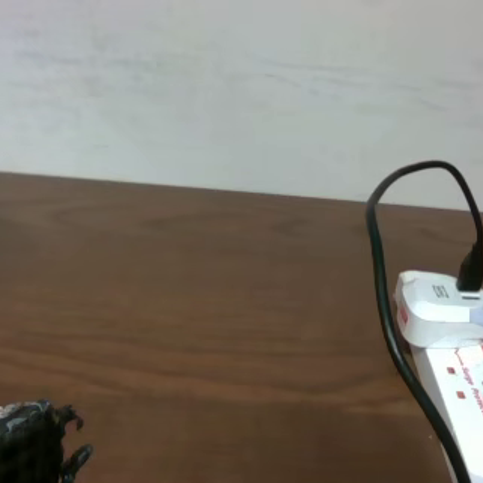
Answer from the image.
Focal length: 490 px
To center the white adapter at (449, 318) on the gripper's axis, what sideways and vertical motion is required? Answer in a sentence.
You'd move 10.5 centimetres right and 10.2 centimetres down.
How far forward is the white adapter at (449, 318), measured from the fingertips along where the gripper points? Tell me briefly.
Looks like 22.4 centimetres.
